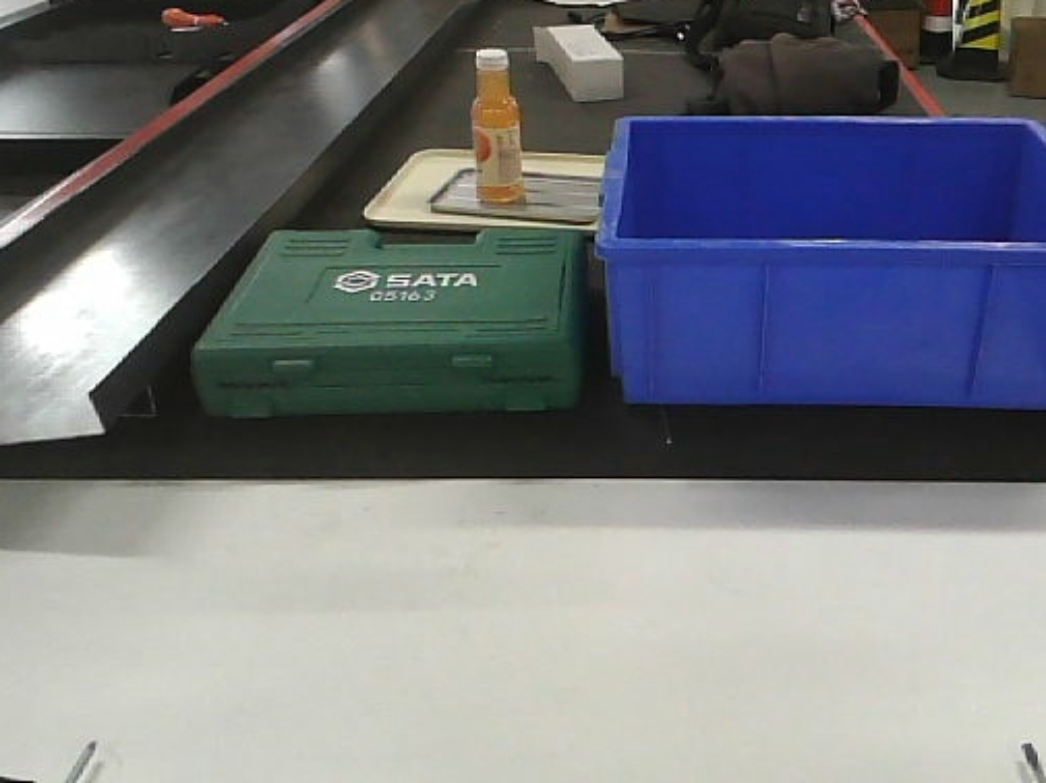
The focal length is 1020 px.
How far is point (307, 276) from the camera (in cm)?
102.9
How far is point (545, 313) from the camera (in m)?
0.963
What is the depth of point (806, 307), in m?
0.894
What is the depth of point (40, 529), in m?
0.859
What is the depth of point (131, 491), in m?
0.908
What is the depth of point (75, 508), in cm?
88.6
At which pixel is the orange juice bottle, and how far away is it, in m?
(496, 129), 1.317 m
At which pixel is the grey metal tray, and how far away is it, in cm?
(547, 195), 138.7 cm
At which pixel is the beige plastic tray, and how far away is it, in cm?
(409, 199), 138.0 cm
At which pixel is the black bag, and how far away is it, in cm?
(796, 1), 212.0 cm
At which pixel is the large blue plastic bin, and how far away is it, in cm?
(775, 264), 86.3 cm
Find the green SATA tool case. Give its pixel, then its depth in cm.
(301, 324), 94.4 cm
